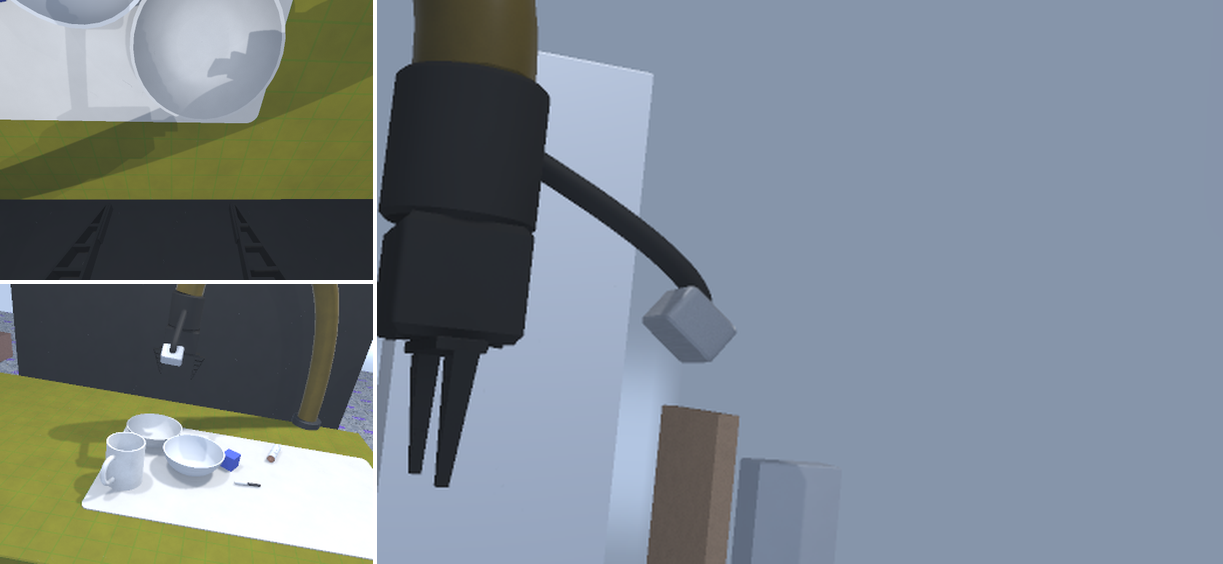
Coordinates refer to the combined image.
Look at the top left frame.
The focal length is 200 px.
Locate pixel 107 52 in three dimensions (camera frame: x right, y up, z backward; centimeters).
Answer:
(-8.6, 9.5, -22.3)

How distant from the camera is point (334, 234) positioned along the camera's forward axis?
53.8 cm

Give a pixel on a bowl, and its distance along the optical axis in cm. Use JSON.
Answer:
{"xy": [206, 54], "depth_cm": 22.3}

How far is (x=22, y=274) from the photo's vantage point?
1.436 feet

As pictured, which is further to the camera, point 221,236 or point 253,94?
point 221,236

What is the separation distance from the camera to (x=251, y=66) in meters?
0.22

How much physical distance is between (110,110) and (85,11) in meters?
0.12

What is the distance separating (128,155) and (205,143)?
0.12 meters

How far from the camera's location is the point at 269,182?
1.225 feet

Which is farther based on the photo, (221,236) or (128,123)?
(221,236)

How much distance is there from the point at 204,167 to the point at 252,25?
0.22 meters

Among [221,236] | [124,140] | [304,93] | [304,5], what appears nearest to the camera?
[304,5]

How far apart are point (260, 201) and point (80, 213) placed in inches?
20.05

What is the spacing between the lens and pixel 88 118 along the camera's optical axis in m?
0.27

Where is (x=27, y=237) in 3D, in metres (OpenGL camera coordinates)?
(-0.387, -0.237, -0.498)

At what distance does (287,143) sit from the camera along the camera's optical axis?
0.32 metres

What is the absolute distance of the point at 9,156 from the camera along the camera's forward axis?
31.5cm

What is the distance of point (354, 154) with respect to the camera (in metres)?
0.34
